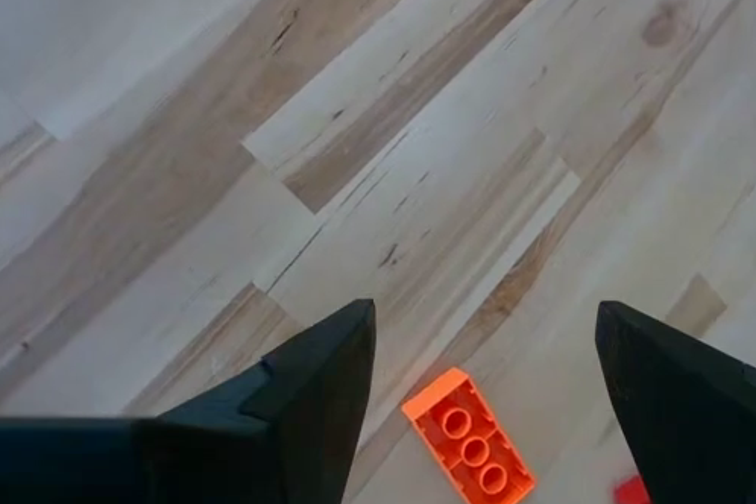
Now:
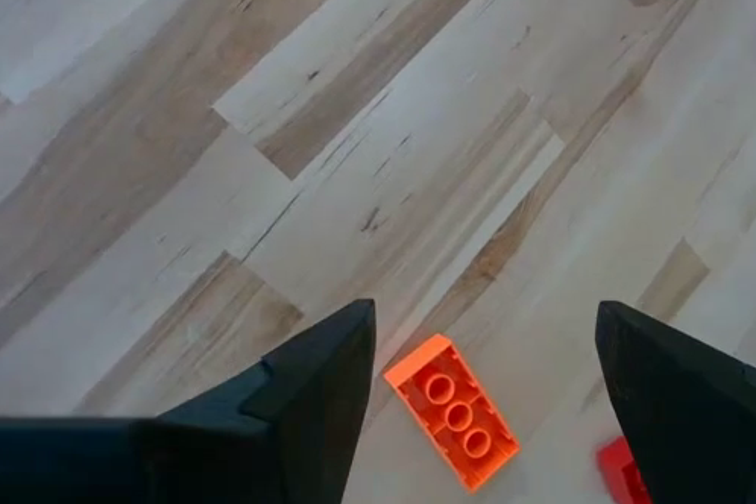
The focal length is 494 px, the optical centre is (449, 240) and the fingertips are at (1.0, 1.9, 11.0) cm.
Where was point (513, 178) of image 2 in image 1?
[529, 214]
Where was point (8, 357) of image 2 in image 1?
[39, 383]
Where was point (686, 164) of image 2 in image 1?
[701, 200]
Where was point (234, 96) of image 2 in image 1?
[263, 134]
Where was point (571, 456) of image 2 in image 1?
[588, 493]
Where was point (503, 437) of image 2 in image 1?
[519, 473]
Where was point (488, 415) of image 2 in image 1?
[504, 450]
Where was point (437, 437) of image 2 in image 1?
[454, 472]
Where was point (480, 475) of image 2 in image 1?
out of view
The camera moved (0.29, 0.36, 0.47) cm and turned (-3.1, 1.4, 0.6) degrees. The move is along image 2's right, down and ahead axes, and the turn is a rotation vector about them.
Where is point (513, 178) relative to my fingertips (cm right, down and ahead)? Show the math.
Match in image 1: (529, 214)
Lens distortion: small
Without the rotation = (529, 214) rotated by (3.1, -1.4, -0.6) degrees = (517, 186)
Parallax in y = 186 - 178 = 8 px, too small to triangulate
Estimated depth ≈ 25.4 cm
Right of the camera = (x - centre x) · depth / focal length = (513 - 449) · 25.4 / 494 = 3.3 cm
Down from the camera = (y - centre y) · depth / focal length = (178 - 240) · 25.4 / 494 = -3.2 cm
Offset = (right, down, depth) - fingertips = (3.3, -3.2, 25.4) - (1.0, 1.9, 11.0) = (2.3, -5.1, 14.4) cm
Would the fingertips close on that exact spot? no
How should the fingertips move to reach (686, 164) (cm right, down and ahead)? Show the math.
Match in image 1: (701, 200)
Lens distortion: small
Without the rotation = (701, 200) rotated by (3.1, -1.4, -0.6) degrees = (687, 171)
Parallax in y = 171 - 164 = 7 px, too small to triangulate
Estimated depth ≈ 29.5 cm
Right of the camera ≈ 14.3 cm
Down from the camera ≈ -4.5 cm
Offset = (right, down, depth) - fingertips = (14.3, -4.5, 29.5) - (1.0, 1.9, 11.0) = (13.3, -6.4, 18.5) cm
Would the fingertips close on that exact spot? no
